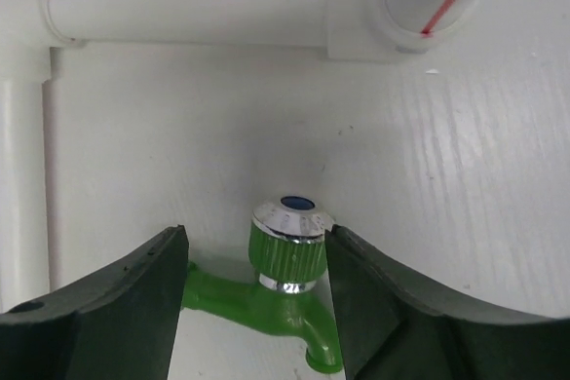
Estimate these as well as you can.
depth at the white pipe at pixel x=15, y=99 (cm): 19
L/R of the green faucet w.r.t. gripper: right
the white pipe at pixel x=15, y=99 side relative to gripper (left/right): left
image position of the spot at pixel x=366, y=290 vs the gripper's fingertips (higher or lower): lower
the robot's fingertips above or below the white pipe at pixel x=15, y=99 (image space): below
